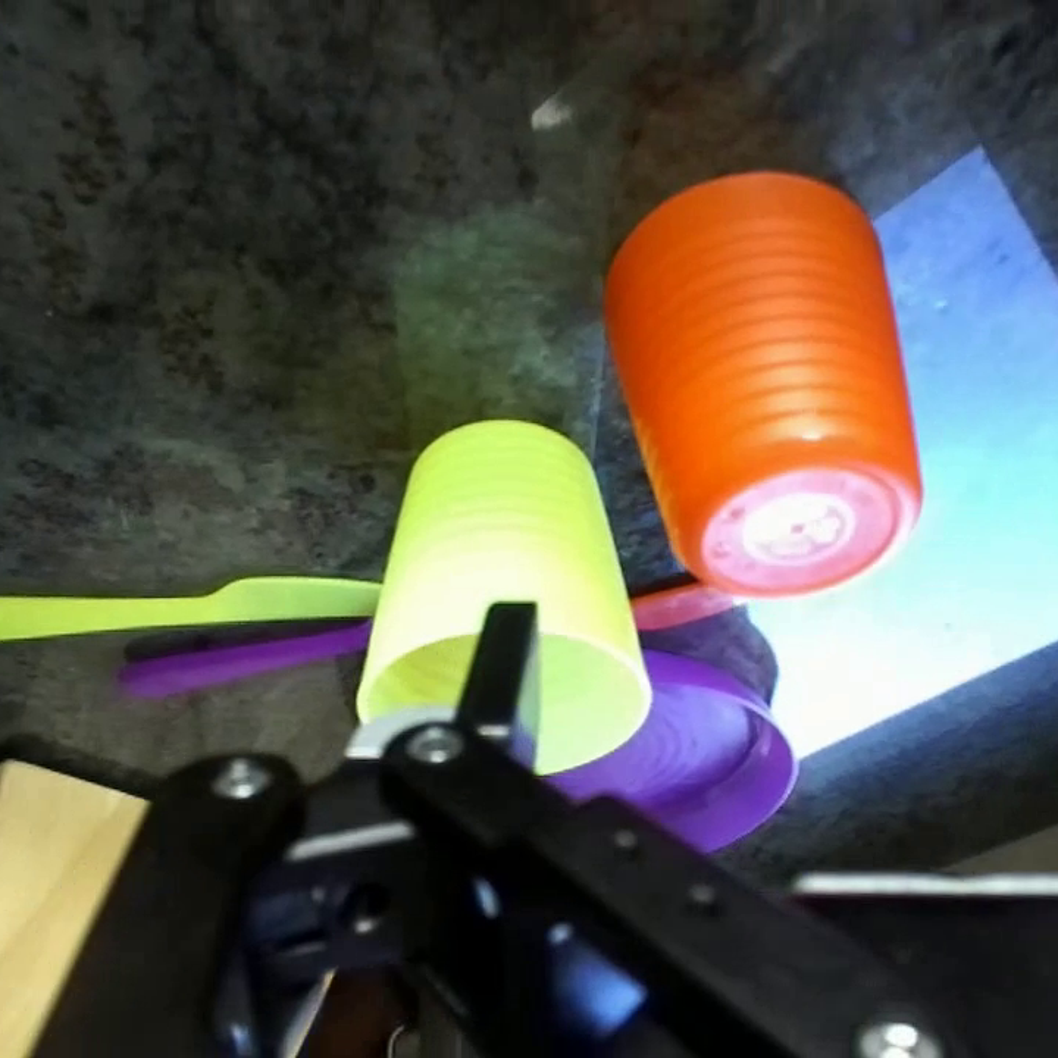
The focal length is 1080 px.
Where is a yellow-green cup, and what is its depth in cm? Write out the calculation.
Pixel: (500, 538)
Edge pixels: (389, 561), (632, 622)
Apparent size = √((632 − 389)² + (622 − 561)²) = 251 px
True size ≈ 6.8 cm
Depth = focal length × true size / apparent size = 1080 × 6.8 / 251 = 29.3 cm
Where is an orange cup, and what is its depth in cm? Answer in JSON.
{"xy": [754, 343], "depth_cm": 23.5}
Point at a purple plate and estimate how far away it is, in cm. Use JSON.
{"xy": [703, 769], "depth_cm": 49.3}
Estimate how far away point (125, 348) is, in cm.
29.0
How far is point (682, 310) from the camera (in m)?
0.25
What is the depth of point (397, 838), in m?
0.11
